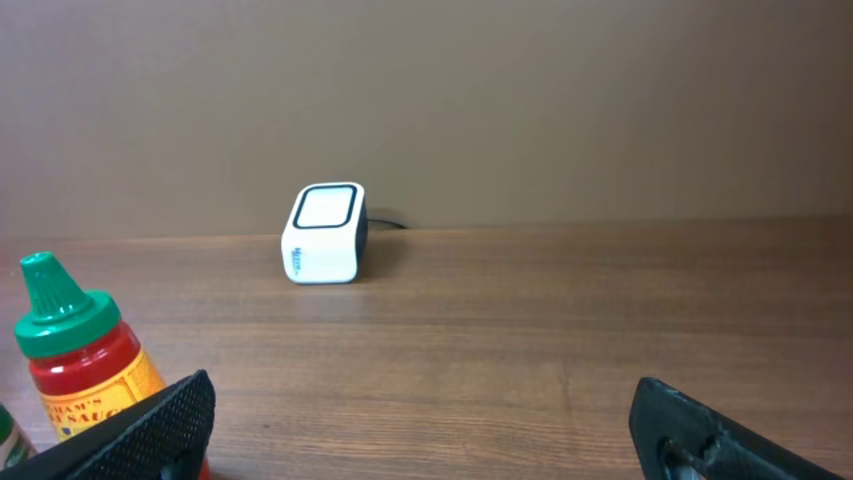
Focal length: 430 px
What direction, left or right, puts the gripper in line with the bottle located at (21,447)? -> left
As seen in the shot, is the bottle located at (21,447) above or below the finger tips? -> below
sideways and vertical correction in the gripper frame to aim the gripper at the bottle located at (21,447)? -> left 24.3 cm; down 15.2 cm
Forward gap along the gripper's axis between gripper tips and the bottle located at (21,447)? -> 11.1 cm
